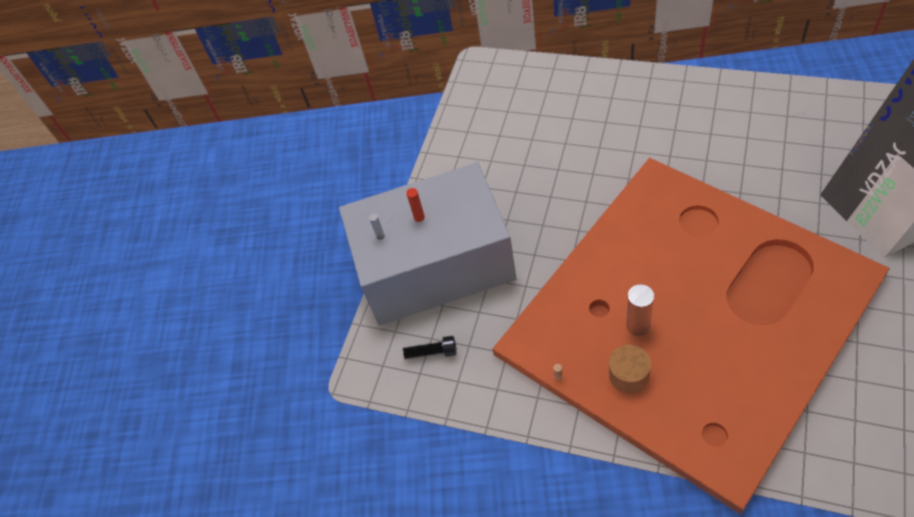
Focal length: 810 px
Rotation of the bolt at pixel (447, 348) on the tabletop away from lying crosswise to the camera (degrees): 6°
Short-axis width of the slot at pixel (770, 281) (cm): 4 centimetres
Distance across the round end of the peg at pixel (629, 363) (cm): 2 centimetres
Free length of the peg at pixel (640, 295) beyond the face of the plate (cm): 3 centimetres
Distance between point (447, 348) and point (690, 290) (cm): 15 centimetres
